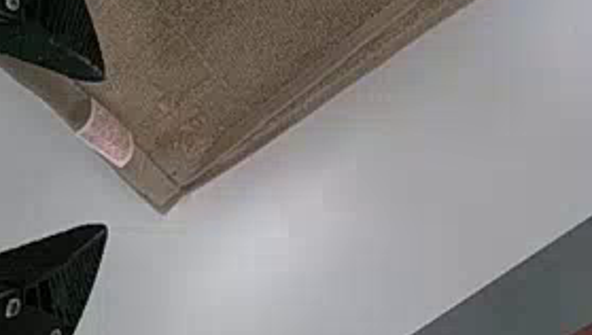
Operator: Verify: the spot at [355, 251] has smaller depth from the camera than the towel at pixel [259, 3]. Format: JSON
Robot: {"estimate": false}
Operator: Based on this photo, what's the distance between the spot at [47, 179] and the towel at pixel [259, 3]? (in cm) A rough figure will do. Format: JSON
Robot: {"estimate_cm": 15}
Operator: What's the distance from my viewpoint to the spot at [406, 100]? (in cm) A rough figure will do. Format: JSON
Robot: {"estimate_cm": 27}
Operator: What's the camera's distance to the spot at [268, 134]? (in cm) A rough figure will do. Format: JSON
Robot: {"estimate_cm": 25}
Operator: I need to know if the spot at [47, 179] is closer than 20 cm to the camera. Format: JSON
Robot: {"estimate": false}
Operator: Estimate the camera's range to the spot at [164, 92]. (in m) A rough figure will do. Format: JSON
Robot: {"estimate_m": 0.23}
